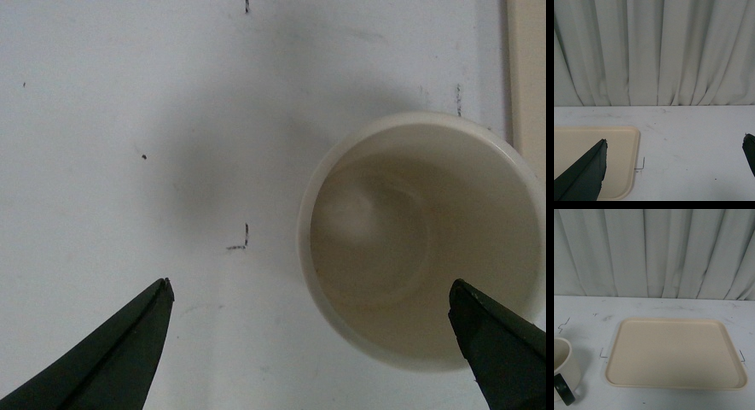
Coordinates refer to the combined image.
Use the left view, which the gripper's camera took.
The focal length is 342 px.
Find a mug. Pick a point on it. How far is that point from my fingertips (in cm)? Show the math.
Where the fingertips would meet: pixel (302, 281), depth ≈ 10.2 cm
Mug: pixel (423, 240), depth ≈ 19.8 cm
Ahead = object depth - fingertip depth = 19.8 - 10.2 = 9.6 cm
Right of the fingertips ≈ 7.9 cm
Down from the fingertips ≈ -0.4 cm
Straight-line distance = sqrt(ahead^2 + right^2 + down^2) = sqrt(9.6^2 + 7.9^2 + (-0.4)^2) = 12.4 cm
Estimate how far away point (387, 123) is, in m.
0.120
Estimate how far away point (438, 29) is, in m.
0.215
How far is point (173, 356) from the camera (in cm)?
19.2
